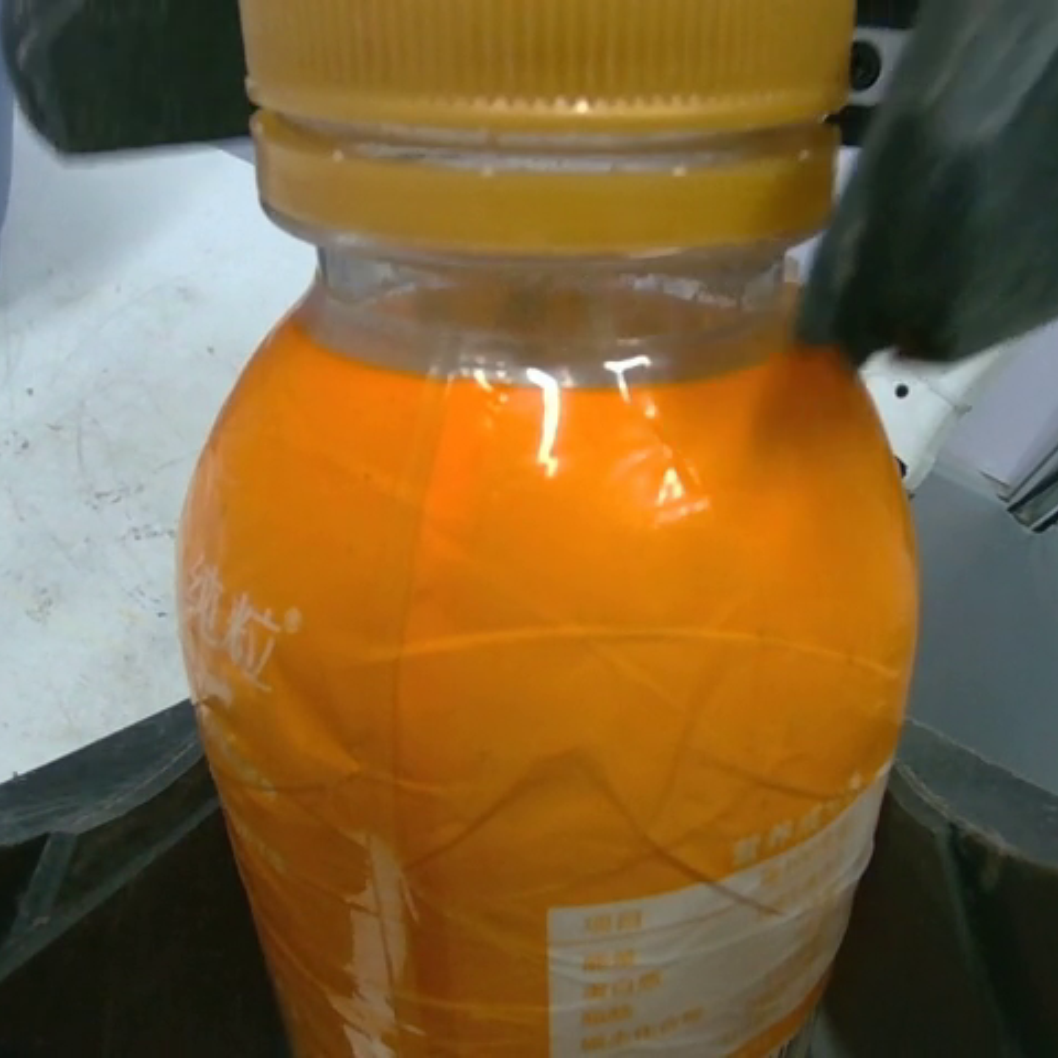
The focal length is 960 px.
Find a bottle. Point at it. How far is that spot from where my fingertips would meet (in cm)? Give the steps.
Where the fingertips would meet: at (554, 649), depth ≈ 14.9 cm
Bottle: at (549, 552), depth ≈ 6.4 cm
Ahead = object depth − fingertip depth = 6.4 − 14.9 = -8.5 cm
Right of the fingertips ≈ 0.3 cm
Down from the fingertips ≈ -1.6 cm
Total distance = √(ahead² + right² + down²) = √((-8.5)² + 0.3² + (-1.6)²) = 8.7 cm
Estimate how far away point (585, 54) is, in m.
0.057
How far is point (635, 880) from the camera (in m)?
0.071
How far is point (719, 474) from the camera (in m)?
0.067
